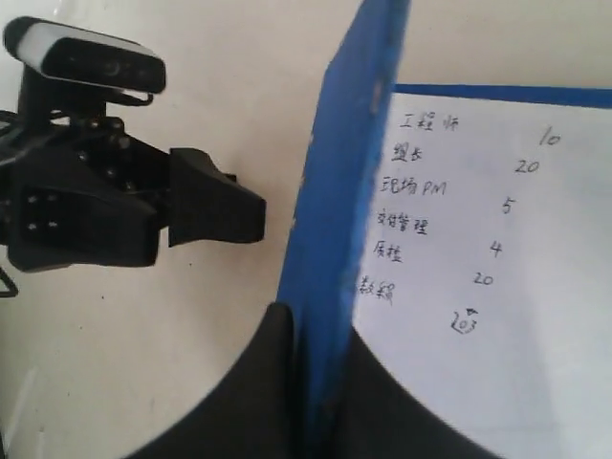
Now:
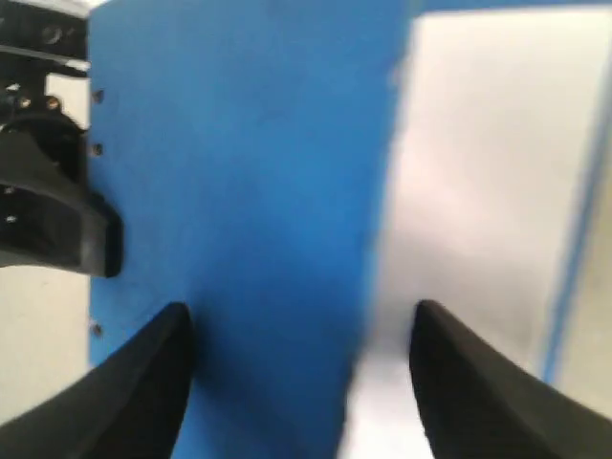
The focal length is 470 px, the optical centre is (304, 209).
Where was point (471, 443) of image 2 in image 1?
on the gripper
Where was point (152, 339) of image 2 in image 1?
on the gripper
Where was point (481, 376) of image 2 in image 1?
on the gripper
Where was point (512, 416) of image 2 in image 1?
on the gripper
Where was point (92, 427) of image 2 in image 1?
on the gripper
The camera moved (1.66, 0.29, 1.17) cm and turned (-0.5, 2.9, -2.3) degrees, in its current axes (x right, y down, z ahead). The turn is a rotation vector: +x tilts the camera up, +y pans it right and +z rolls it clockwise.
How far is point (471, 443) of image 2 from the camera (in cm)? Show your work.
Same point in image 1: it moves with the camera, so can't triangulate
Depth ≈ 8.3 cm
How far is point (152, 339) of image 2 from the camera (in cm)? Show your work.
Same point in image 1: it moves with the camera, so can't triangulate
Depth ≈ 9.6 cm
